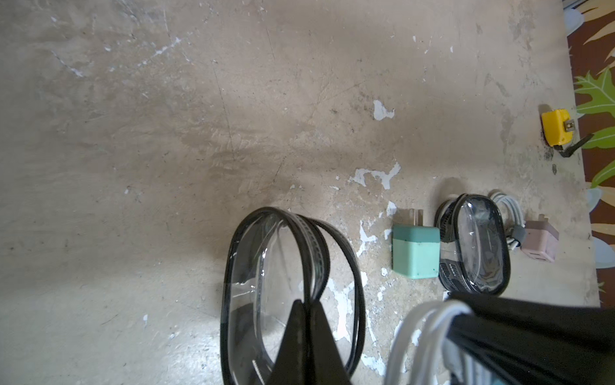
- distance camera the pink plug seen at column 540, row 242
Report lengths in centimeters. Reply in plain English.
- Its depth is about 32.0 cm.
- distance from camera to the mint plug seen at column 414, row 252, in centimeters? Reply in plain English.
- It's about 20.6 cm away.
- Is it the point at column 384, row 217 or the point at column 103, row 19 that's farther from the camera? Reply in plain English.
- Probably the point at column 384, row 217.
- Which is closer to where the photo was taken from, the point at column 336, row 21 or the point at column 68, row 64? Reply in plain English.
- Pretty sure it's the point at column 68, row 64.
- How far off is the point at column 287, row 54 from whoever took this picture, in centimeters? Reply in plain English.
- I'd say 19.5 cm.
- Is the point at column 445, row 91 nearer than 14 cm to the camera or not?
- no
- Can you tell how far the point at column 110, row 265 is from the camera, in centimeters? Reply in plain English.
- It's roughly 13.6 cm from the lens.
